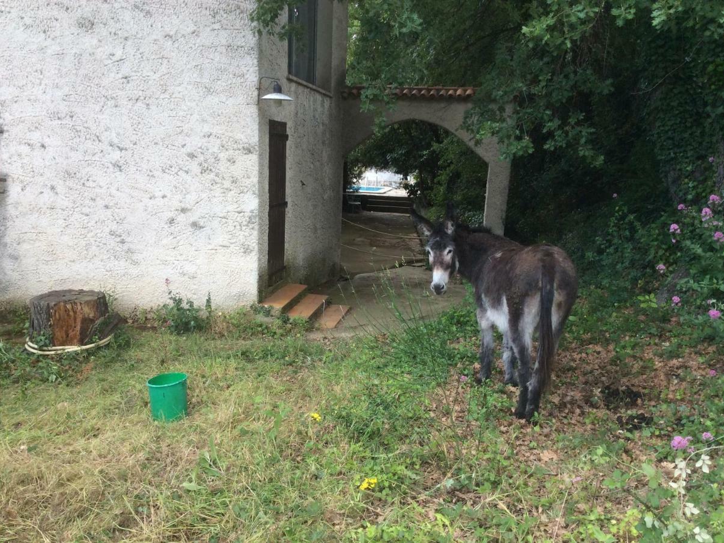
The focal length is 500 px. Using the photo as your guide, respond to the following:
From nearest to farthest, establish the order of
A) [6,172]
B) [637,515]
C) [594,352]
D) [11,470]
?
[637,515]
[11,470]
[594,352]
[6,172]

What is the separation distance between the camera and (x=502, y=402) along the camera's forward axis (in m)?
3.96

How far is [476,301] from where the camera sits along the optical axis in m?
4.38

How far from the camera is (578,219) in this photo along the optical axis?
922cm

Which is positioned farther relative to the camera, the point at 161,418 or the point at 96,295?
the point at 96,295

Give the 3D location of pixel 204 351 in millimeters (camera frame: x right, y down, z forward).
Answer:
(-1633, 831, 5235)

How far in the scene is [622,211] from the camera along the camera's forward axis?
750 cm

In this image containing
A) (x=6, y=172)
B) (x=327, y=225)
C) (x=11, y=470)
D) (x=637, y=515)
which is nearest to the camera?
(x=637, y=515)

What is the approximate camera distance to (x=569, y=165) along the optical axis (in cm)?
955

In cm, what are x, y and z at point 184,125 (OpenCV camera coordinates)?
(-208, -172, 593)

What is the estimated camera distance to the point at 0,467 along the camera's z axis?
3079mm

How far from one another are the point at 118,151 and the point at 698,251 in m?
6.23

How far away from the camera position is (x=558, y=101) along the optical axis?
20.0 ft

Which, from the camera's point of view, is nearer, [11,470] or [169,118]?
[11,470]

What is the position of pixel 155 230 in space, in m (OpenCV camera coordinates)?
(-2.53, -0.50, 6.17)

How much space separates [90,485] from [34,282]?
174 inches

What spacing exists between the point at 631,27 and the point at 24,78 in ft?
25.8

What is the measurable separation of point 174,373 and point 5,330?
3158mm

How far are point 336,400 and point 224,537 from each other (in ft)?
4.73

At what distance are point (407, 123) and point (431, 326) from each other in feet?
47.4

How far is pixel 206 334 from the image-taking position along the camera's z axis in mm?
5927

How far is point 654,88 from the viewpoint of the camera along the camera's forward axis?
23.3 feet
